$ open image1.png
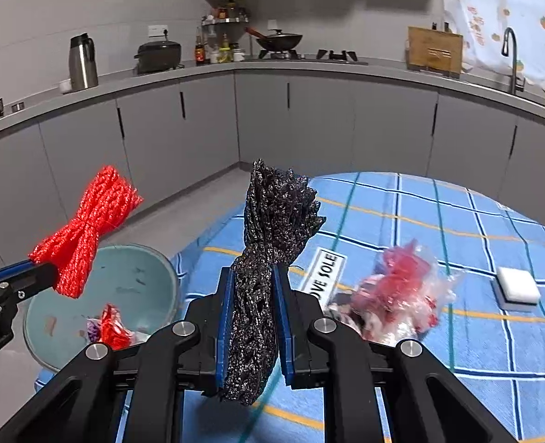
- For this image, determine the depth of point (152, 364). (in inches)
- ~2.4 inches
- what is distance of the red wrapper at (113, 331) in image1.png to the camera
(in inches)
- ~13.7 inches
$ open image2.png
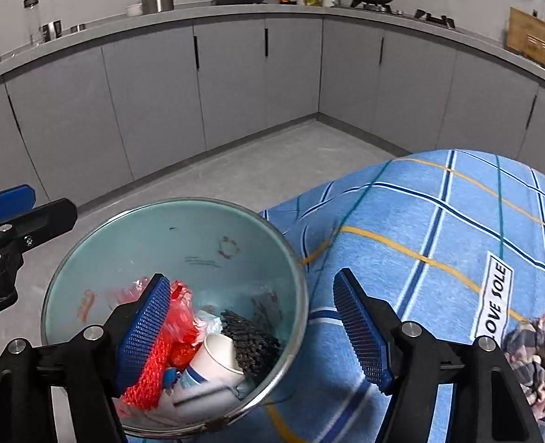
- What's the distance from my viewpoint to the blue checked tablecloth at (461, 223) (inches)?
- ~9.1 inches
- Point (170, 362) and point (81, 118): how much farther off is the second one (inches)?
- ~22.2 inches
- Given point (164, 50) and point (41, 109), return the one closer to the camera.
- point (41, 109)
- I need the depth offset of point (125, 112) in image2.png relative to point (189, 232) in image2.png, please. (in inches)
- ~26.2 inches
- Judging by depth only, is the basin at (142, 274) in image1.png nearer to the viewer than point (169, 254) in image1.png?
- yes
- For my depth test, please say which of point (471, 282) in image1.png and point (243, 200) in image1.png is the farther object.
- point (243, 200) in image1.png
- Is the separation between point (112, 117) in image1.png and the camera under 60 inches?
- yes
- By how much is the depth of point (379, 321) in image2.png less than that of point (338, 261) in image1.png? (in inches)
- 9.7 inches
